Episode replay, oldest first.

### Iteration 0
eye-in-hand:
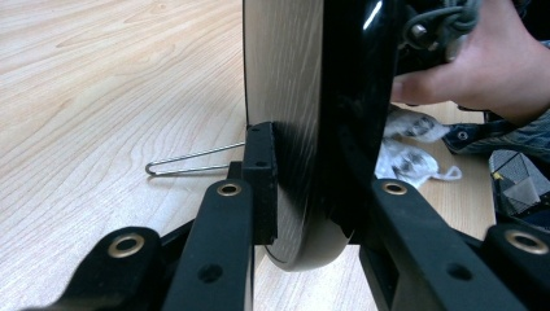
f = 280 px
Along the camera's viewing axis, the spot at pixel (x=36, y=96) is 21 centimeters out.
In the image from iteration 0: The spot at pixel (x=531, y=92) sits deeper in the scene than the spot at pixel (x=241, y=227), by 13 centimeters.

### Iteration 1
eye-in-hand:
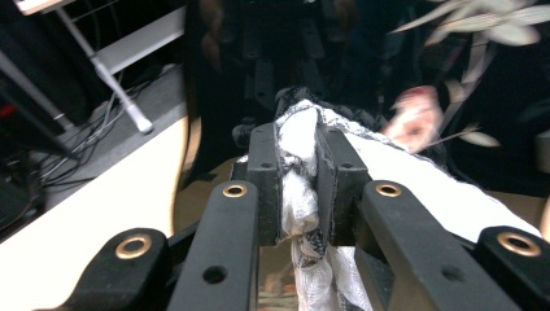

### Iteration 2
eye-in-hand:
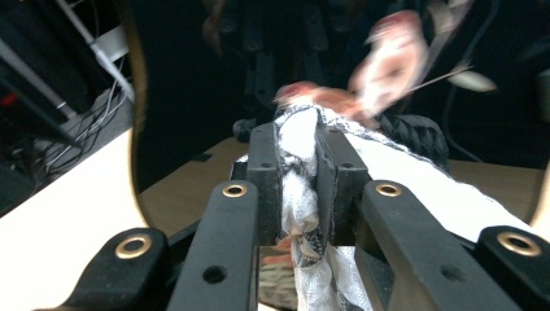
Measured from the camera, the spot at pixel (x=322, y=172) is 9 centimeters away.

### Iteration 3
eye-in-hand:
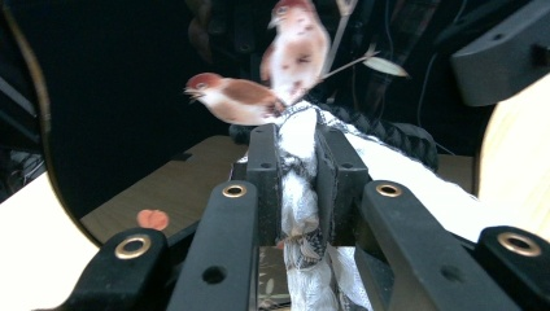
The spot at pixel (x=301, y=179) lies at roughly 10 centimeters from the camera.
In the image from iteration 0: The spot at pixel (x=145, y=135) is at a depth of 21 centimeters.
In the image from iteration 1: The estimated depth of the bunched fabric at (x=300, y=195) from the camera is 10 centimeters.

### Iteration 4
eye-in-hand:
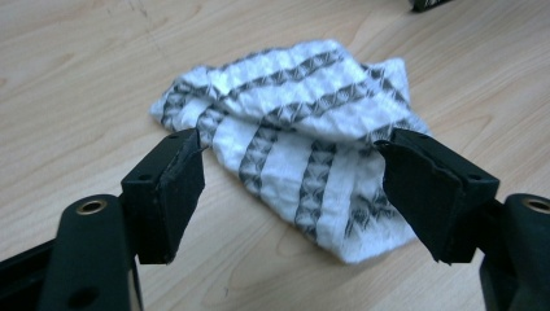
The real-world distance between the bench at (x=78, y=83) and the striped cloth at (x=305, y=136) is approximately 18 centimeters.
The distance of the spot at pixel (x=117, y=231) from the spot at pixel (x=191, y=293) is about 9 centimeters.
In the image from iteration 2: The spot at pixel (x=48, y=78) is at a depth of 164 centimeters.
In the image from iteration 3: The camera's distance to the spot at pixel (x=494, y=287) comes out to 5 centimeters.
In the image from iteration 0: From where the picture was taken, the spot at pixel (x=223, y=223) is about 6 centimeters away.
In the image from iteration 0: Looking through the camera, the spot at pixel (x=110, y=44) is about 27 centimeters away.
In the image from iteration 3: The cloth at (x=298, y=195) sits 10 centimeters from the camera.
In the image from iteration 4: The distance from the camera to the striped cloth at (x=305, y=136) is 16 centimeters.
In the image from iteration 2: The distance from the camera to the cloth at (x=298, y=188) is 10 centimeters.
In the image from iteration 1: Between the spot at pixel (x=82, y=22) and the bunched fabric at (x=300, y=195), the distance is 199 centimeters.
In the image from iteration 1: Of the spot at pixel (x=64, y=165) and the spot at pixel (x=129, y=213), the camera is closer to the spot at pixel (x=129, y=213).
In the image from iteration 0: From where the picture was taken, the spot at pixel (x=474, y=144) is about 28 centimeters away.
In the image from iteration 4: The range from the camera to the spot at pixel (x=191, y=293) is 14 centimeters.
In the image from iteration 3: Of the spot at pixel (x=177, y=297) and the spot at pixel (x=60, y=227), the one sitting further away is the spot at pixel (x=60, y=227).
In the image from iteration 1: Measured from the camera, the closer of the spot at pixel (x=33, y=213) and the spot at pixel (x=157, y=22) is the spot at pixel (x=33, y=213).
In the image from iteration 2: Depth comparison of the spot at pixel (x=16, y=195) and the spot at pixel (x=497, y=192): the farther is the spot at pixel (x=16, y=195).
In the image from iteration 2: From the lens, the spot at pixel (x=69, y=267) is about 29 centimeters away.
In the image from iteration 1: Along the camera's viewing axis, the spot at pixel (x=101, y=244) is 33 centimeters out.
